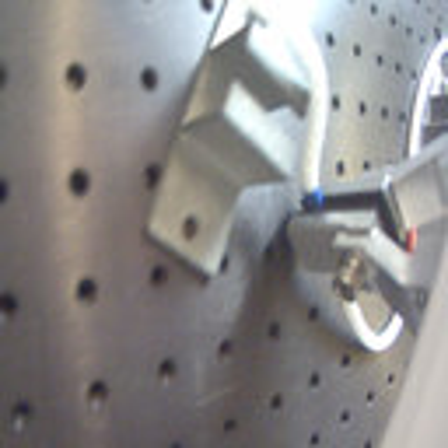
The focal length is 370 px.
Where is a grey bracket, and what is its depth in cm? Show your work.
Pixel: (229, 141)
Edges: (178, 129), (293, 172)
Size in pixels = √((293 − 178)² + (172 − 129)²) = 123 px
Physical size ≈ 3.8 cm
Distance = focal length × physical size / size in pixels = 370 × 3.8 / 123 = 11.4 cm
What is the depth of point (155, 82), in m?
0.116
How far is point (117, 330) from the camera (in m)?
0.107
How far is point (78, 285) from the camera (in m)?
0.105
